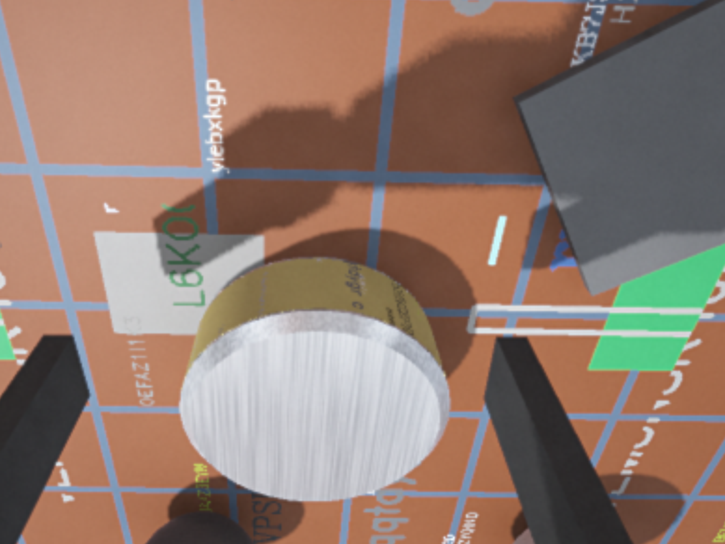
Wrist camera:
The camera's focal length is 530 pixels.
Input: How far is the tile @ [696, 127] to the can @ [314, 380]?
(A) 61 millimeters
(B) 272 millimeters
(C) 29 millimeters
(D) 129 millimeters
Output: (D)
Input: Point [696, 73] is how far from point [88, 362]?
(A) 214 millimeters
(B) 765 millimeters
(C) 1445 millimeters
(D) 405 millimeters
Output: (A)
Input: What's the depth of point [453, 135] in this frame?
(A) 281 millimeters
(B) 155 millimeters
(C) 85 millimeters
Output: (B)
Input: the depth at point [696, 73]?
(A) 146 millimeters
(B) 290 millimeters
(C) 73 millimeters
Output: (A)
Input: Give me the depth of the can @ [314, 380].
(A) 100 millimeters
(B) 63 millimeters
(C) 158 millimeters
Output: (C)
